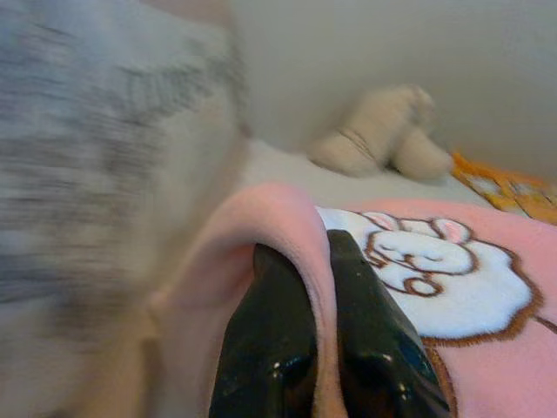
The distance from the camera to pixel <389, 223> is 157 millimeters.
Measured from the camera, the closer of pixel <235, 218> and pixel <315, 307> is pixel <315, 307>.
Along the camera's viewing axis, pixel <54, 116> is 229 millimeters out.
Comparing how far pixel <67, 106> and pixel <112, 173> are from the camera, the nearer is pixel <67, 106>.
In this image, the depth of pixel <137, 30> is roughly 377 millimeters.
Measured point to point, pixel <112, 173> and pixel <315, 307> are 292 millimeters apart.
